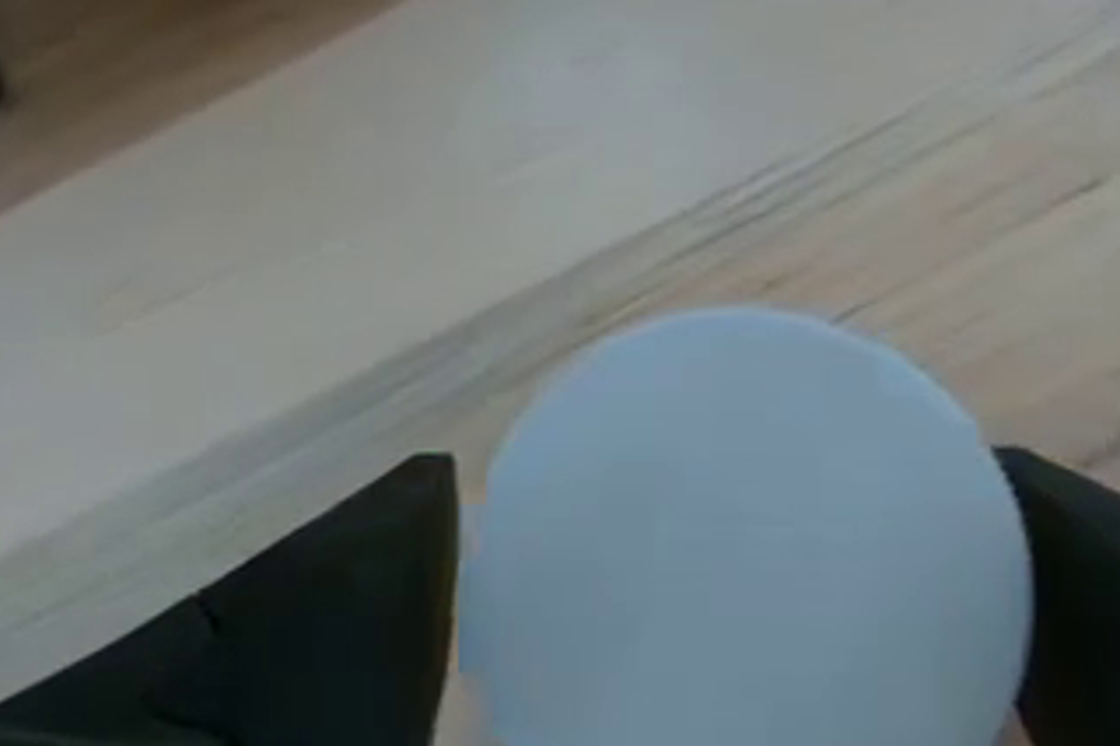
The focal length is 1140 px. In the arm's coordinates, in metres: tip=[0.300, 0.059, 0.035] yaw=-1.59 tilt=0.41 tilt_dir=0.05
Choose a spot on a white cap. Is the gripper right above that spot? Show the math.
White cap: at (740, 590)
Where the gripper would land: (714, 503)
Offset right in the image ≈ 0.001 m
Offset up in the image ≈ -0.006 m
Image right, in the arm's axes = (cos(yaw), sin(yaw)) = (cos(-1.59), sin(-1.59)) = (-0.019, -1.000)
Image up, in the arm's axes = (-sin(yaw), cos(yaw)) = (1.000, -0.019)
Move = offset right · image right + offset up · image up = 0.001 · (-0.019, -1.000) + (-0.006) · (1.000, -0.019) = (-0.006, -0.001) m
Target = tip + move = (0.300, 0.059) + (-0.006, -0.001) = (0.294, 0.058) m
Distance to move = √((-0.006)² + (-0.001)²) = 0.006 m
Lined up (within 0.02 m)? 0.006 < 0.02, so yes
